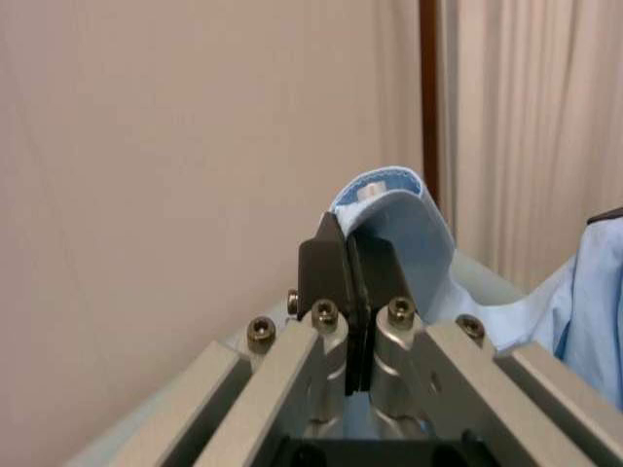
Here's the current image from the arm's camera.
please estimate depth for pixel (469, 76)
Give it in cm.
104.9
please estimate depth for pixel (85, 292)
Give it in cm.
40.3
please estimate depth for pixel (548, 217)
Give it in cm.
98.9
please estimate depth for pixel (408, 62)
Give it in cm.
95.0
